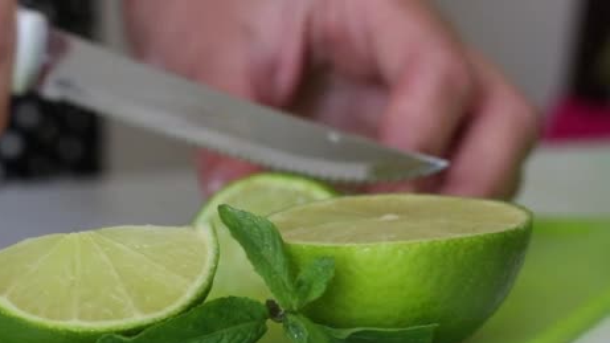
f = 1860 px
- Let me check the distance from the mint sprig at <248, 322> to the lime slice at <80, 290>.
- about 3.3cm
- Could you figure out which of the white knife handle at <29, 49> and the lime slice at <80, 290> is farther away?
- the white knife handle
